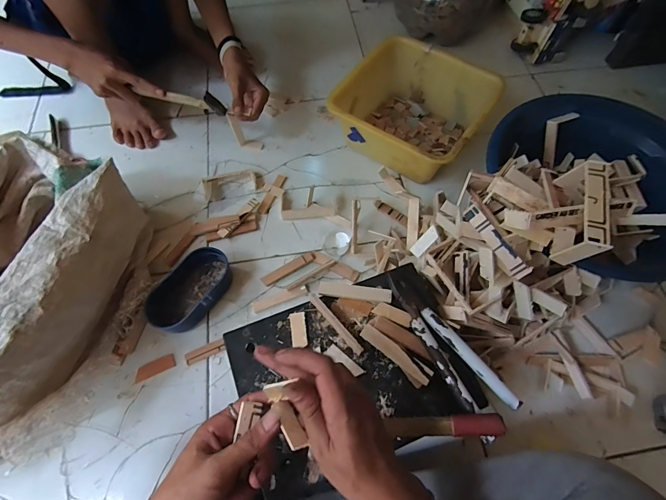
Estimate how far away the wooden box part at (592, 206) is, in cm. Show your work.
Endpoints: (604, 161), (563, 265)
True size ≈ 11.4 cm
Size in pixels = √((604 − 563)² + (265 − 161)²) = 112 px
Focal length ≈ 350 px
Distance from the camera = focal length × true size ÷ size in pixels = 350 × 11.4 ÷ 112 = 35.6 cm
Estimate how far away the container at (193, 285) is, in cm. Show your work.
Endpoints: (154, 327), (226, 255)
True size ≈ 17.5 cm
Size in pixels = √((226 − 154)² + (327 − 255)²) = 102 px
Distance from the camera = focal length × true size ÷ size in pixels = 350 × 17.5 ÷ 102 = 60.0 cm
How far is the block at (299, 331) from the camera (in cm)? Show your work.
Endpoints: (296, 312), (300, 348)
True size ≈ 4.7 cm
Size in pixels = √((300 − 296)² + (348 − 312)²) = 36 px
Distance from the camera = focal length × true size ÷ size in pixels = 350 × 4.7 ÷ 36 = 45.7 cm
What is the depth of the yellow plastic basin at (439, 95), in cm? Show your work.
Endpoints: (349, 72), (471, 136)
True size ≈ 28.8 cm
Size in pixels = √((471 − 349)² + (136 − 72)²) = 138 px
Distance from the camera = focal length × true size ÷ size in pixels = 350 × 28.8 ÷ 138 = 73.0 cm
